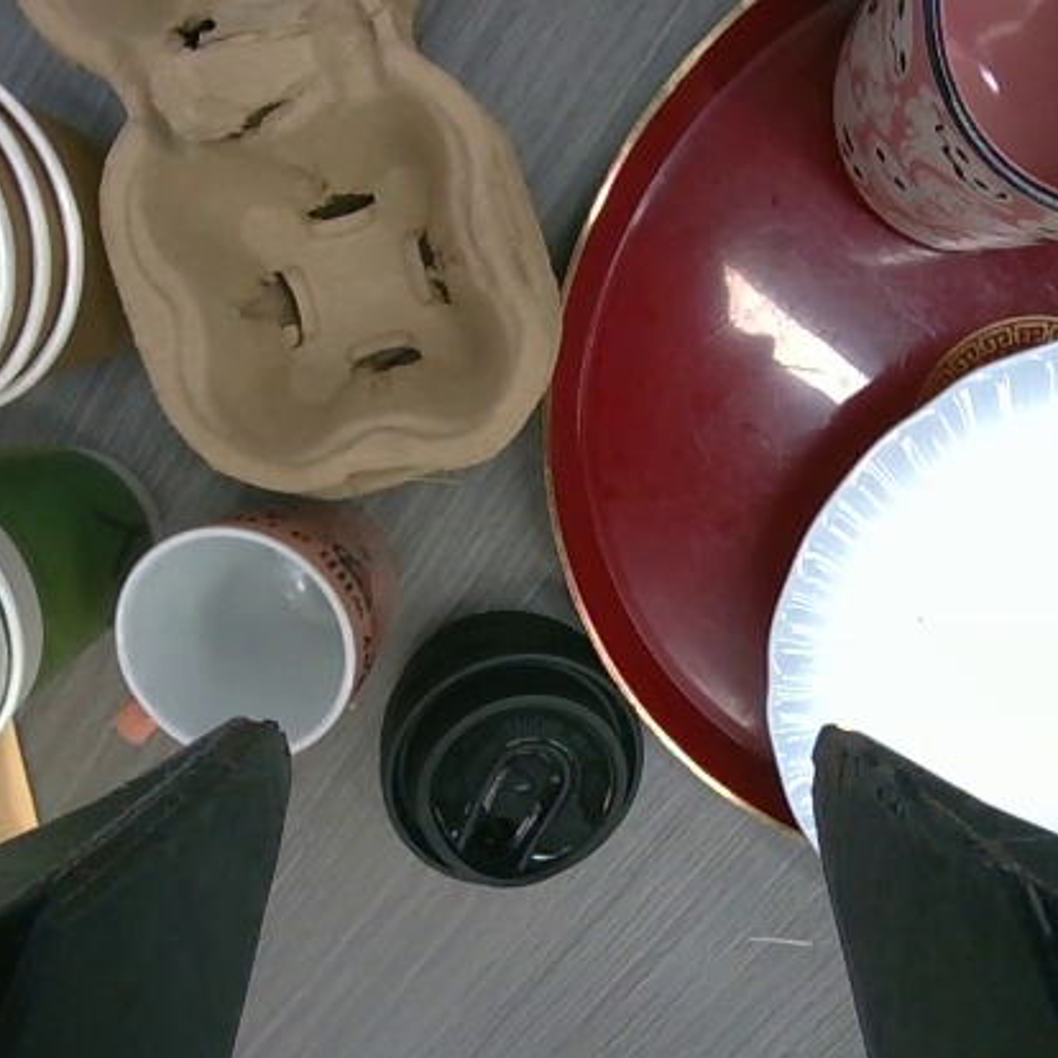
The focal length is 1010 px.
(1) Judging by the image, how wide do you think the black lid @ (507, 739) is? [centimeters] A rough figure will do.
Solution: I'd estimate 8 cm.
